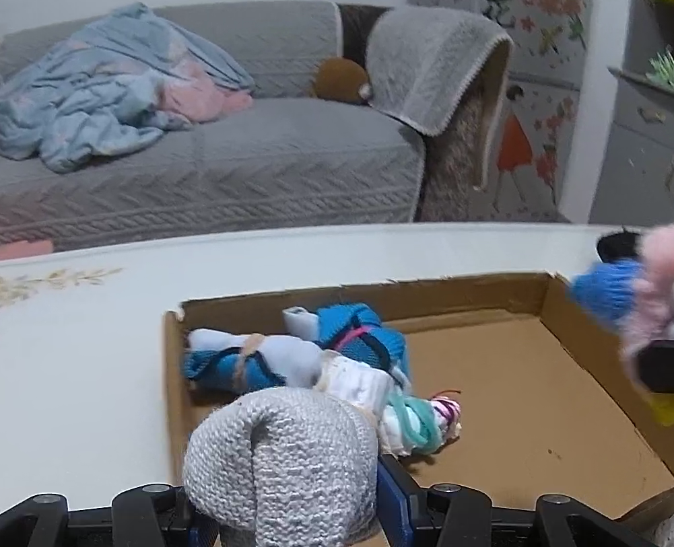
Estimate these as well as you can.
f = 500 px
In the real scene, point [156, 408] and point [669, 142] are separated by 62.9 inches, point to point.
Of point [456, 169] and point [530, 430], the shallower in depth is point [530, 430].
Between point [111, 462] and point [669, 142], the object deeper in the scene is point [669, 142].
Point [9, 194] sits 40.0 inches from the camera.
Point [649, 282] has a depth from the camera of 6.3 inches.
